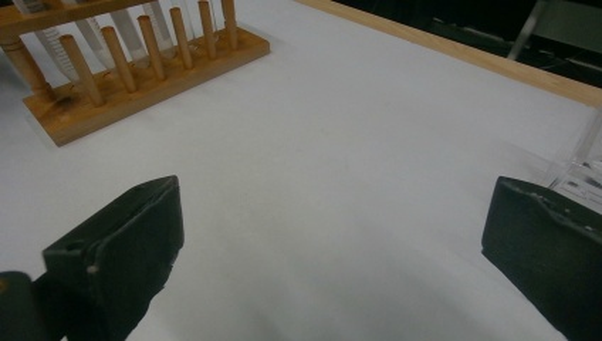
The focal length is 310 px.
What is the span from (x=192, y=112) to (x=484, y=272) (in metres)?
0.264

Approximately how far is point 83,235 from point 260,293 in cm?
13.2

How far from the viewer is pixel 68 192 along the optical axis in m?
0.221

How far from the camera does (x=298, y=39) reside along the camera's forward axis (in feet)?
1.336

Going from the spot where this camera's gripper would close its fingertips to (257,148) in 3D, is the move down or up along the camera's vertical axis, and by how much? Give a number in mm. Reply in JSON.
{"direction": "up", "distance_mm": 24}

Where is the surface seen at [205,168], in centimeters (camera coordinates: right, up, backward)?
(-7.4, 0.1, -24.1)

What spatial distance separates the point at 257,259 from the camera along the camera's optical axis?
0.190m

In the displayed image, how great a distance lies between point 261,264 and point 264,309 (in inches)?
1.04

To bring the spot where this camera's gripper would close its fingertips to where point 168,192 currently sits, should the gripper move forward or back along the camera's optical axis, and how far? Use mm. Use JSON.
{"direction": "back", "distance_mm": 35}

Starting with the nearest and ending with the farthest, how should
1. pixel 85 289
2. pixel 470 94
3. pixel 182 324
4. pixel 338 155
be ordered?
pixel 85 289 < pixel 182 324 < pixel 338 155 < pixel 470 94

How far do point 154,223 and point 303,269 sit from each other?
0.424 ft

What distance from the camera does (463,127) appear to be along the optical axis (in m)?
0.285

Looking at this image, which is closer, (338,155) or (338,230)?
(338,230)

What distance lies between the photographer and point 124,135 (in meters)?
0.265

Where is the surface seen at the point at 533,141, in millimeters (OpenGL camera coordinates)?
(208, 26, -274)

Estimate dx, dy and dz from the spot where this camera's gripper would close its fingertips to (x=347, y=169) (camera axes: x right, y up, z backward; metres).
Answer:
(0.028, 0.007, -0.132)

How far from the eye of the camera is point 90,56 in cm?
35.9

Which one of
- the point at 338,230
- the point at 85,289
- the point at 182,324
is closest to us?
the point at 85,289

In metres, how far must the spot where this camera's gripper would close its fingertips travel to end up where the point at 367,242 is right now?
0.102

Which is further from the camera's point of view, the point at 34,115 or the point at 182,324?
the point at 34,115

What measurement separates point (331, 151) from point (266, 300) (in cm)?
13.2

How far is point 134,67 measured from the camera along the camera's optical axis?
1.040ft

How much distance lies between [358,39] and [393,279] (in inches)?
13.09

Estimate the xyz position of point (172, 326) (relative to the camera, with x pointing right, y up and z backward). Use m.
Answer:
(-0.067, -0.082, -0.162)

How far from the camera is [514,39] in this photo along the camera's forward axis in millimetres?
1814

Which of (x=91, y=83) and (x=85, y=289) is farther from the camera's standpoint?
(x=91, y=83)

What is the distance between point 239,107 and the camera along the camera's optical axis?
297 mm
